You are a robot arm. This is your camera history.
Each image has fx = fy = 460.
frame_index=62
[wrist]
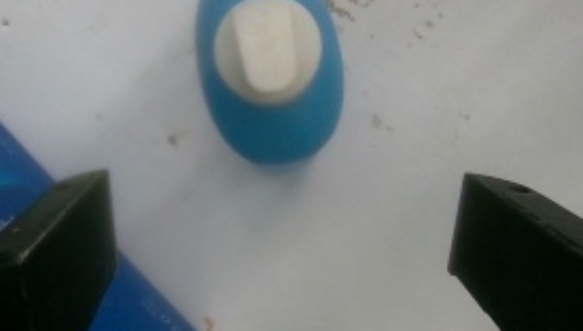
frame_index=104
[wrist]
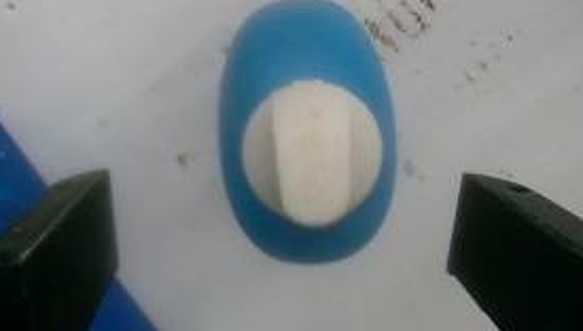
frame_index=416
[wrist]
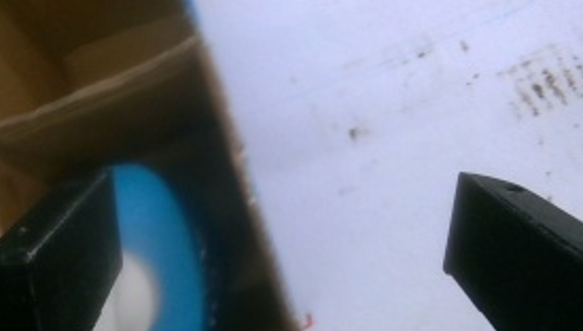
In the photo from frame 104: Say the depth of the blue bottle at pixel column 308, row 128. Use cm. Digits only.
10.2
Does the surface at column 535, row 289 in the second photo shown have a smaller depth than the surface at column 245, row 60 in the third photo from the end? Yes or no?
yes
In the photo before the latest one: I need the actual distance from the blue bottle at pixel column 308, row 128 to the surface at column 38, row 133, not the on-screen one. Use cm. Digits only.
25.8
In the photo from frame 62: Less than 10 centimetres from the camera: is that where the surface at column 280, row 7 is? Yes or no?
no
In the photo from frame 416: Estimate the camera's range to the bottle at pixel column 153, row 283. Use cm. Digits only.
13.9
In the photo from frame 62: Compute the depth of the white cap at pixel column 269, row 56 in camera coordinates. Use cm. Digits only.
13.0
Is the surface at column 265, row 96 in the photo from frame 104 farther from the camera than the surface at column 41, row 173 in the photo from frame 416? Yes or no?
no
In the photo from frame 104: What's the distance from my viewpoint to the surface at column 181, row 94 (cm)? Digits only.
29.3
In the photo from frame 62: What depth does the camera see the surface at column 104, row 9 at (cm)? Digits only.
32.5
